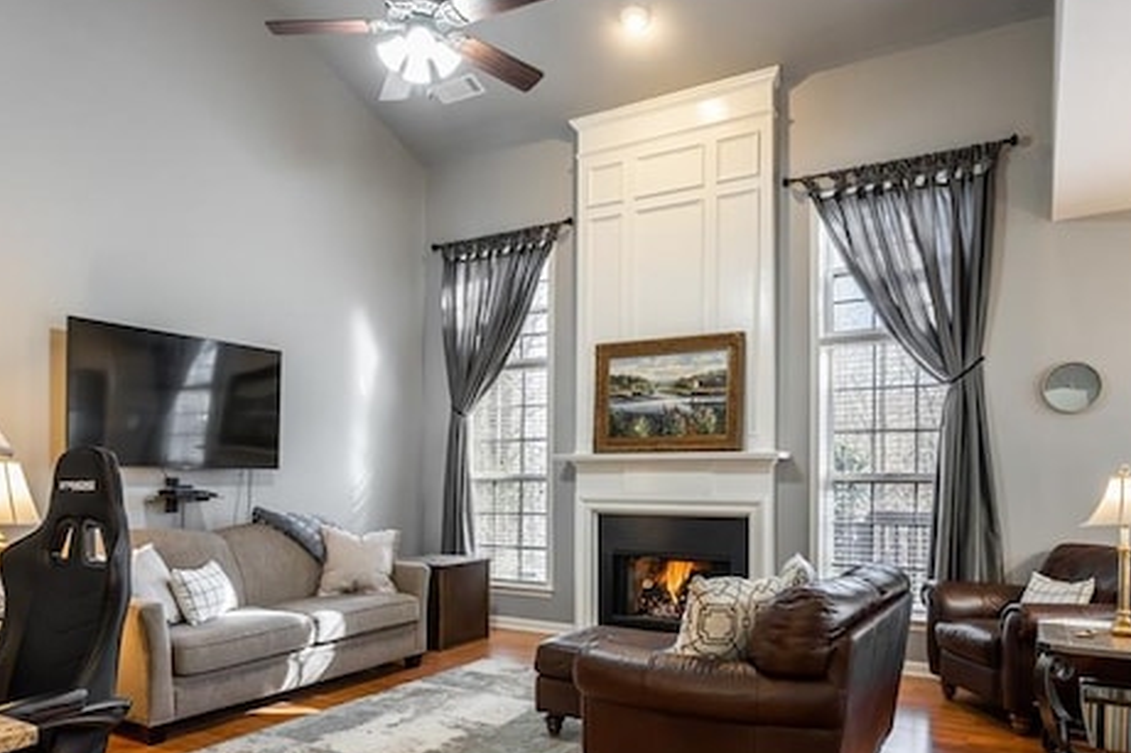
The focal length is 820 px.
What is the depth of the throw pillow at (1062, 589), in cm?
428.5
